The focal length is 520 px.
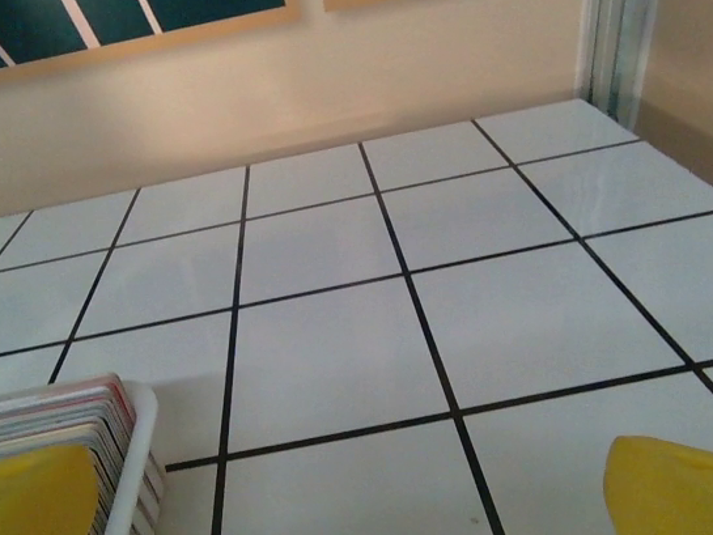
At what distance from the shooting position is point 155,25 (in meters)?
0.417

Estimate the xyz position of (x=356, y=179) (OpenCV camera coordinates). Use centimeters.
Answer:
(0.0, -6.7, 40.1)

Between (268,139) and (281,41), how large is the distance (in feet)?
0.277

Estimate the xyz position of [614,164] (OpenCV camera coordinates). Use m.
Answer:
(0.176, -0.071, 0.362)

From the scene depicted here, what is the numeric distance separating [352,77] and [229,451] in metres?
0.346

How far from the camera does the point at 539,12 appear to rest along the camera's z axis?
44.7 centimetres

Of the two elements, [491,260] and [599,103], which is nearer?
[491,260]

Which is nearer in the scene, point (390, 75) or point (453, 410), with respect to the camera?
point (453, 410)

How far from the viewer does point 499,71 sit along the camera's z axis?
1.533 feet

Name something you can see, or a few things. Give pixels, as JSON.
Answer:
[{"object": "clear tray", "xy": [131, 484]}]

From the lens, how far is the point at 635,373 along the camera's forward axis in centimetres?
21.9

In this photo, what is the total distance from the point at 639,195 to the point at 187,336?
28.3 cm

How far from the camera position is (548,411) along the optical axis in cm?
21.0

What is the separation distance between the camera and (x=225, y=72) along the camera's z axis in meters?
0.440

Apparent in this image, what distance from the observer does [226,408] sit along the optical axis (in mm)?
234

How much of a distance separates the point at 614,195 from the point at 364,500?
0.249 m

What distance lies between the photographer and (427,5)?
43.4 cm

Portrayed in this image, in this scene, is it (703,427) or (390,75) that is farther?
(390,75)
